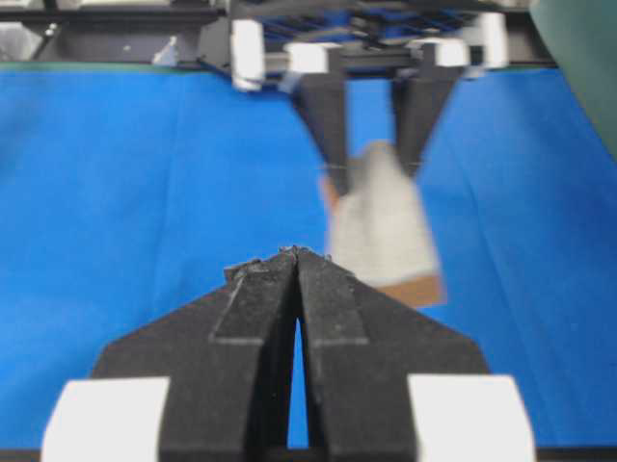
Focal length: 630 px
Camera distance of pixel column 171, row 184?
About 59.2 centimeters
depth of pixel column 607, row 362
About 45.0 centimeters
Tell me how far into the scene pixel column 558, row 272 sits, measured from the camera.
About 51.6 centimeters
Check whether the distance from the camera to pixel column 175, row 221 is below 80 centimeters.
Yes
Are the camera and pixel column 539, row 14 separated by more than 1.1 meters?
No
